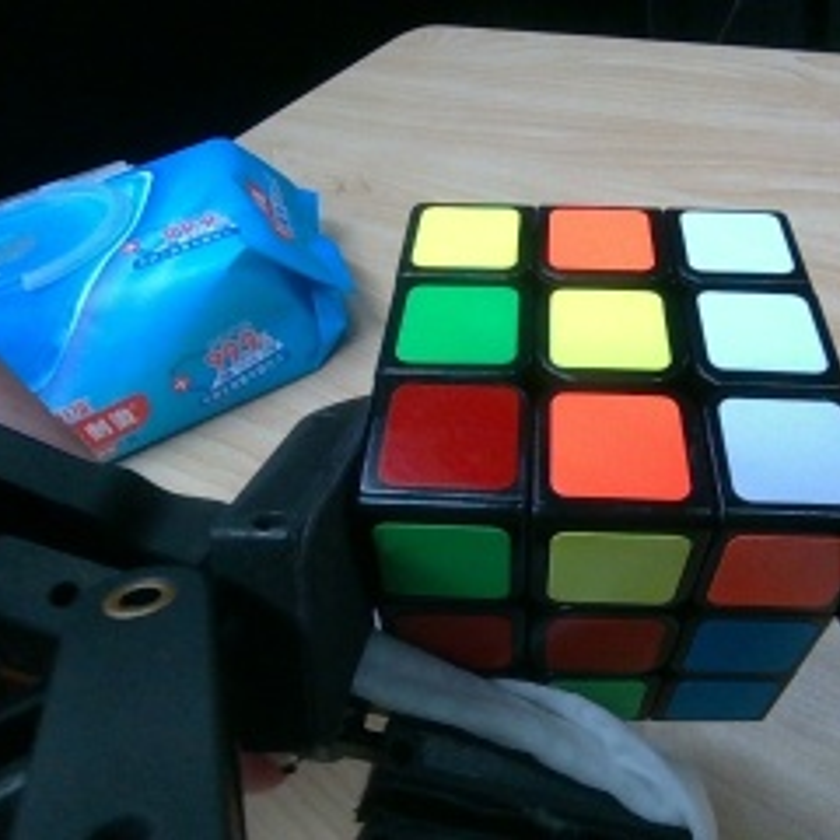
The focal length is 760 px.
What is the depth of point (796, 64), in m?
0.406
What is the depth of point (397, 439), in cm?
7.3
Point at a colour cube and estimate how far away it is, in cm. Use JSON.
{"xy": [624, 502], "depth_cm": 6.9}
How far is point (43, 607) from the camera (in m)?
0.086
